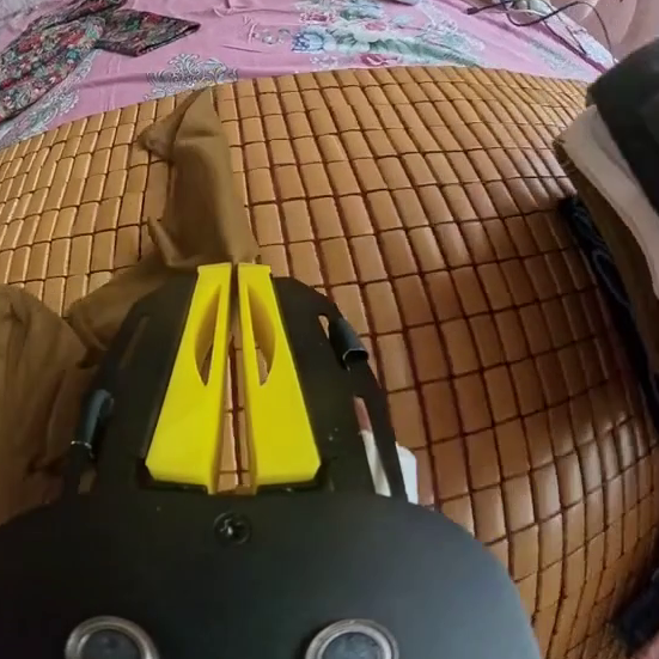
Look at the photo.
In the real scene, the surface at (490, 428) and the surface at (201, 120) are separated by 363 mm, point to point.
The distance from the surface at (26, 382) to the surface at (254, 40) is 494 mm.
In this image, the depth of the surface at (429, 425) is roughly 215 mm.
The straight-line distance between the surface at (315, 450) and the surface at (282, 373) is 20 mm.
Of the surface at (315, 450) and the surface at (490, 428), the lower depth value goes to the surface at (315, 450).
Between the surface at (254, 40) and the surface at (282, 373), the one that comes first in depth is the surface at (282, 373).
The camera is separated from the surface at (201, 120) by 274 mm.
